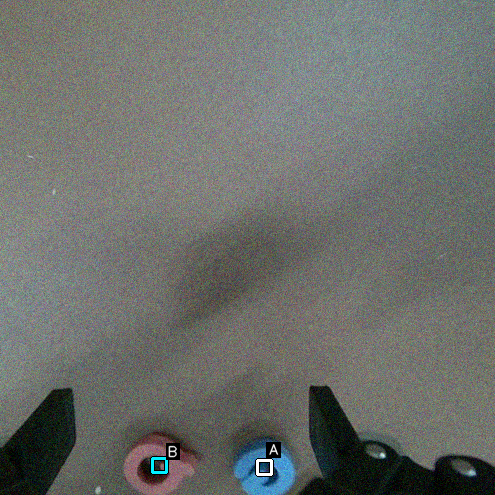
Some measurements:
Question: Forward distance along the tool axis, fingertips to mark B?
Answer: 5.3 cm

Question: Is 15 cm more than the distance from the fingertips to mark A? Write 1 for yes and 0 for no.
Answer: 1

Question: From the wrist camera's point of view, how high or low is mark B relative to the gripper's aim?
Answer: 7.0 cm down

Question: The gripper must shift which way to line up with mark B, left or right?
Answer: left

